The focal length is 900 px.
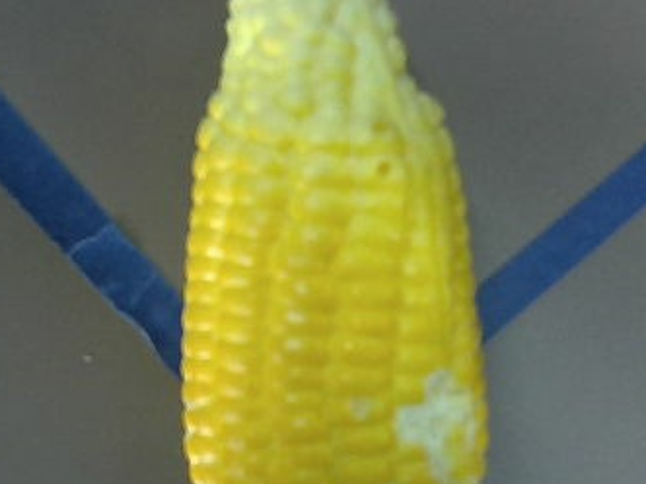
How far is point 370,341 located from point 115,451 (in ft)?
0.208

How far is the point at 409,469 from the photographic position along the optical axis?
117 millimetres

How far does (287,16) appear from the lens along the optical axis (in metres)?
0.116

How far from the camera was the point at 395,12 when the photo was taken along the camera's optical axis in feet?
0.511

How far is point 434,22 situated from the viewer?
0.158 meters

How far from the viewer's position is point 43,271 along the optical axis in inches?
5.78

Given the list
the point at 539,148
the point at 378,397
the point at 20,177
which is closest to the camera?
the point at 378,397

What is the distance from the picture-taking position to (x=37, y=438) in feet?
0.498

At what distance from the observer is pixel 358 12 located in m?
0.117

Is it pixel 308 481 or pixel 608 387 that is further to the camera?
pixel 608 387

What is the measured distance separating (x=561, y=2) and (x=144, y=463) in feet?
0.360

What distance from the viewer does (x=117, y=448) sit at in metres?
0.155

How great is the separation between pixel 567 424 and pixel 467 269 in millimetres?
65

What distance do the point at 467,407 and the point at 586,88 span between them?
0.074 meters

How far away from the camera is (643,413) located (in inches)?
7.15

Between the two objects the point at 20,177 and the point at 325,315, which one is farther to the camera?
the point at 20,177

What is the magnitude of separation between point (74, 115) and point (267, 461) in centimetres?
6.5

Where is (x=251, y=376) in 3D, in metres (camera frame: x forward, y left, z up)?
(0.118, 0.009, -0.018)

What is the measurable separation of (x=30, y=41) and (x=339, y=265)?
0.065 m

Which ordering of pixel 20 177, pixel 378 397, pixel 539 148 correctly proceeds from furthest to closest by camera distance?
pixel 539 148
pixel 20 177
pixel 378 397

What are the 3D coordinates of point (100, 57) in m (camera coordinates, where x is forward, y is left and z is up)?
(0.144, 0.036, 0.030)

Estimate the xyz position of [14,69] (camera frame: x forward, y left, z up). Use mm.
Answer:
(141, 49, 28)

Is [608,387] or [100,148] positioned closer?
[100,148]
